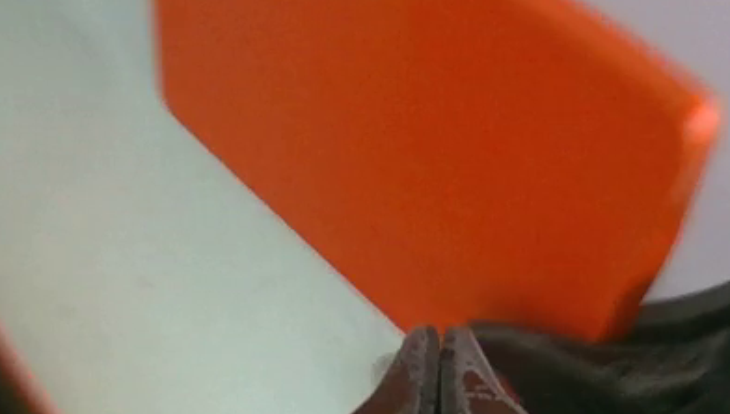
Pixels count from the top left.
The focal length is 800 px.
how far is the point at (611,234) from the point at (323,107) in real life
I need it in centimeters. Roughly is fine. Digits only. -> 14
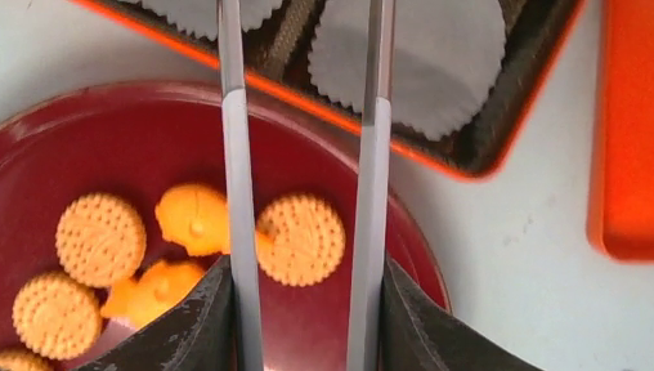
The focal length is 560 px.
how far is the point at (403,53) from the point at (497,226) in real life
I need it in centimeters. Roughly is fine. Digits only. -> 11
